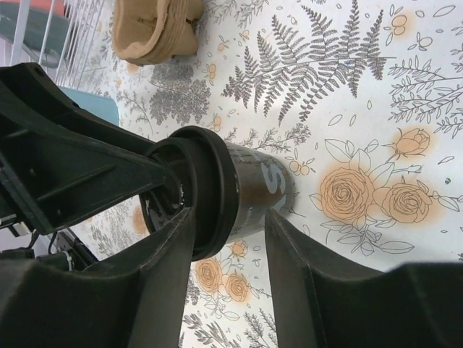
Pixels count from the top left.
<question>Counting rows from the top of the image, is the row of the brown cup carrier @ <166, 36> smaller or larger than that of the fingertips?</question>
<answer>Smaller.</answer>
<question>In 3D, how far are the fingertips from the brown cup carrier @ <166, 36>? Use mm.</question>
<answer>Roughly 210 millimeters.</answer>
